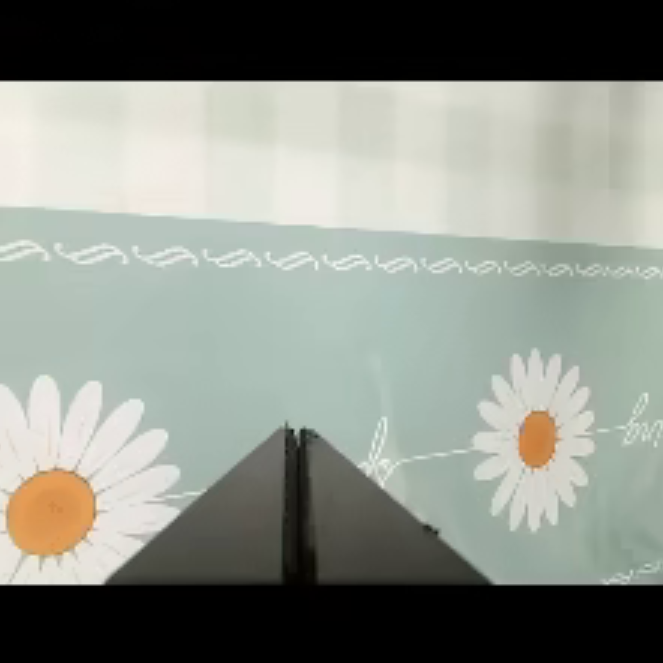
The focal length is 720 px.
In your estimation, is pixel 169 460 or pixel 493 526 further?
pixel 493 526

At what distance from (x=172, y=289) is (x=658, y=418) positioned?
38.6cm

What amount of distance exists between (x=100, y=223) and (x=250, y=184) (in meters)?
0.077

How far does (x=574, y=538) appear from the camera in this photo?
49.2cm

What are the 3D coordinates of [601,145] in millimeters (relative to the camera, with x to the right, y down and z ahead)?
(183, -126, 497)

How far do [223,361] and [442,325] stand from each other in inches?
5.52

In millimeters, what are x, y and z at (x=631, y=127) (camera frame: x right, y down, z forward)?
(210, -143, 514)

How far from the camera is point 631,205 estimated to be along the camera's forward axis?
51.7 cm

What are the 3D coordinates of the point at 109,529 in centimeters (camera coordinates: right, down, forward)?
(-10.0, 8.9, 32.0)

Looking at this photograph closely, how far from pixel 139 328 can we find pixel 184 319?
0.073 feet

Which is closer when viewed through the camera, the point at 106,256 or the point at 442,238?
the point at 106,256

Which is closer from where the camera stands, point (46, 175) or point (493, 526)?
point (46, 175)

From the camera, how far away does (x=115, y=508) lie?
322 millimetres

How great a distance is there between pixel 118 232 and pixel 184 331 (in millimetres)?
54

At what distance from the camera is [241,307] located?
35.4 centimetres

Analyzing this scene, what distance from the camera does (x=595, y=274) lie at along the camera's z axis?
0.498 metres

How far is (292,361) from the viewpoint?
37.1 cm

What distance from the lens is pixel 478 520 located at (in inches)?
17.45

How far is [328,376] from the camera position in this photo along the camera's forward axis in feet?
1.255

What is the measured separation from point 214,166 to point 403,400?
166 millimetres

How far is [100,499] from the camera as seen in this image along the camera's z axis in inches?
12.51
